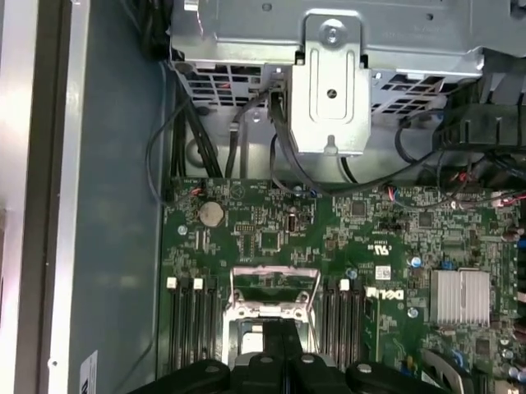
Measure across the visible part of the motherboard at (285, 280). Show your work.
True size ≈ 30.0 cm
Edges: (161, 275), (516, 292)
Apparent size = √((516 − 161)² + (292 − 275)²) = 355 px
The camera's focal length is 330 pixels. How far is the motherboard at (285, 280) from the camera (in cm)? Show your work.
Depth = focal length × true size ÷ apparent size = 330 × 30.0 ÷ 355 = 27.9 cm
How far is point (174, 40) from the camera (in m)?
0.19
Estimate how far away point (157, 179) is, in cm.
25.6
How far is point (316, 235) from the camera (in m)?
0.27
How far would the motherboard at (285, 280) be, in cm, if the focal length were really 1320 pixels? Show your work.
Depth = focal length × true size ÷ apparent size = 1320 × 30.0 ÷ 355 = 111.5 cm
